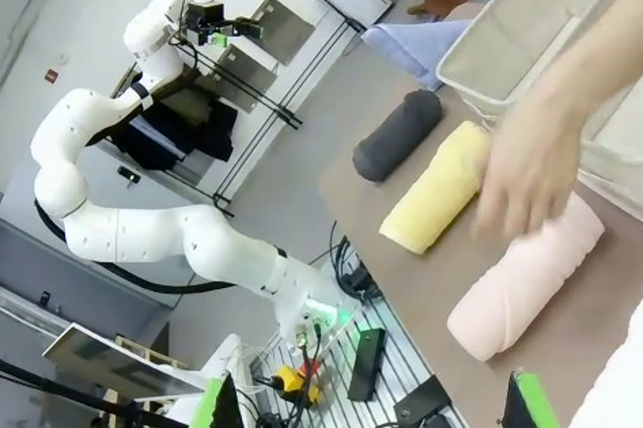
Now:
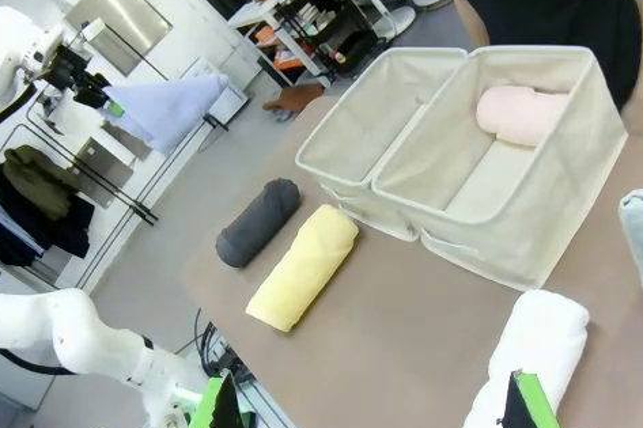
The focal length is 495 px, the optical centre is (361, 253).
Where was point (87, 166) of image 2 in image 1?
[228, 72]
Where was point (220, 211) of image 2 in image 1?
[365, 116]
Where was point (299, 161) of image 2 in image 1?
[440, 73]
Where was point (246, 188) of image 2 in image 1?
[387, 98]
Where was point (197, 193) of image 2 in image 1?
[341, 98]
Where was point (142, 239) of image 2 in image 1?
[286, 143]
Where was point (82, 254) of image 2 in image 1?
[225, 158]
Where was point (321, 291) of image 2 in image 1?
[460, 213]
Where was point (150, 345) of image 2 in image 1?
[284, 255]
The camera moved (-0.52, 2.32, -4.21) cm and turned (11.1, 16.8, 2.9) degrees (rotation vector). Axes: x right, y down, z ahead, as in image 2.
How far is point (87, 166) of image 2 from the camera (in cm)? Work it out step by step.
In image 1: (228, 72)
Lens distortion: too large to triangulate
Estimated depth ~ 377.0 cm
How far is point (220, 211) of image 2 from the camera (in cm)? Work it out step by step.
In image 1: (365, 116)
Lens distortion: small
Without the rotation = (365, 116) rotated by (-11.1, -16.8, -2.9) degrees = (213, 216)
Shift in x = 213 - 220 = -7 px, too small to triangulate
Estimated depth ~ 330.1 cm
